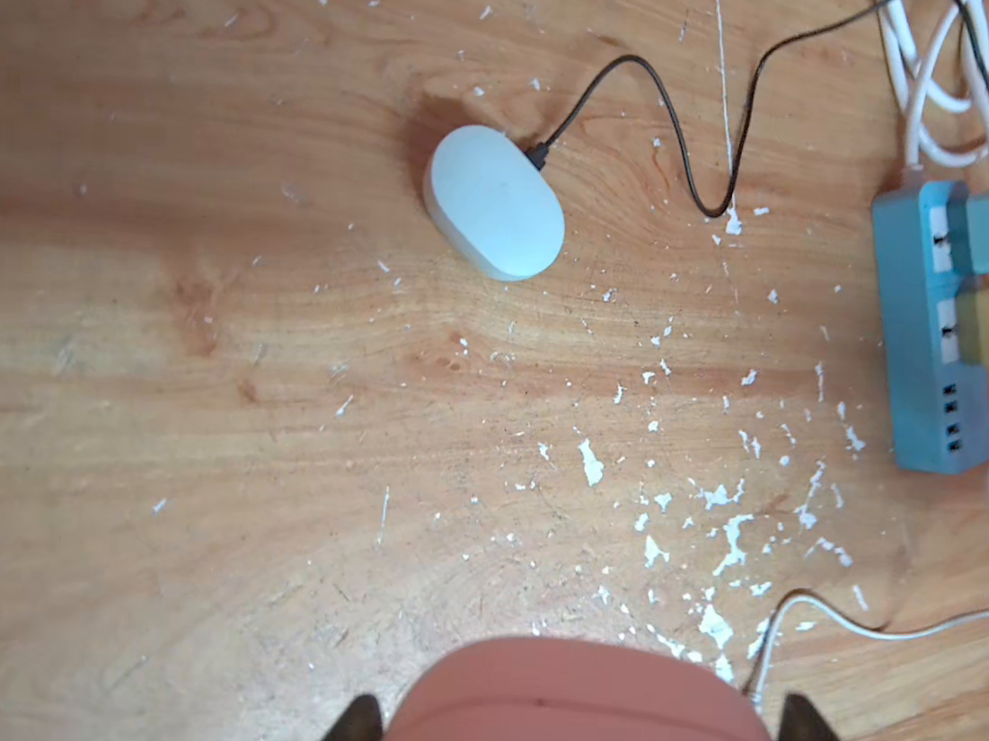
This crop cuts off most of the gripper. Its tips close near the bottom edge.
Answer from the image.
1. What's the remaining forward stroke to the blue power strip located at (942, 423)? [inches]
Close to 9.4 in.
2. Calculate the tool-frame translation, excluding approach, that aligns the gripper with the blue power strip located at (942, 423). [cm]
Move the gripper 20.9 cm to the right and 8.7 cm down.
